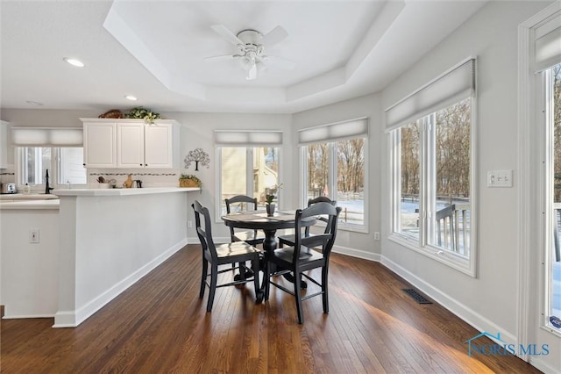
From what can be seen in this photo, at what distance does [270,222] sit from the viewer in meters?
2.36

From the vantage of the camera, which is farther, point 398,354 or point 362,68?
point 362,68

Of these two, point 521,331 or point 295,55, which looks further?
point 295,55

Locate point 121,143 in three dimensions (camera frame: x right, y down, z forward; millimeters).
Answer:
(-2727, -744, 4445)

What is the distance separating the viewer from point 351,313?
225cm

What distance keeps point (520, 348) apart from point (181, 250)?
416cm

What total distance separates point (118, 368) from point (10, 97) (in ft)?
15.6

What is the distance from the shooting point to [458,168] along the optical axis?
238cm

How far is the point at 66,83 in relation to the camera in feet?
11.4

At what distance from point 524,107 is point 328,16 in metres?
1.73

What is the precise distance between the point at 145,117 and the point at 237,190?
2011 millimetres

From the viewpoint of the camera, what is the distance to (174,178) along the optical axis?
4.85 meters

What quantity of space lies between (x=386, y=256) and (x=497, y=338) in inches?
69.6

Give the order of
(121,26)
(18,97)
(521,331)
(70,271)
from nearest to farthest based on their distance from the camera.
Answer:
(521,331) < (70,271) < (121,26) < (18,97)

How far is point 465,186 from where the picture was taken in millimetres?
2289

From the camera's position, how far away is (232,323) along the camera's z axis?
2.08m

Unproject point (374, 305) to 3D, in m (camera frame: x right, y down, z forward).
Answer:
(0.87, 1.10, 2.39)

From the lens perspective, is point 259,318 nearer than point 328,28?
Yes

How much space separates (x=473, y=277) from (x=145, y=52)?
3942 mm

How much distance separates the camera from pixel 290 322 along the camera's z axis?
2.09 m

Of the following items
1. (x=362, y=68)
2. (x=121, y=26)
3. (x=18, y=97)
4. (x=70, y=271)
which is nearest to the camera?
(x=70, y=271)

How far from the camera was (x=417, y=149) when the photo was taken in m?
3.00

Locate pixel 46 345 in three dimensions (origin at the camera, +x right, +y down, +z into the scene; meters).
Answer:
(-1.61, 1.09, 1.79)
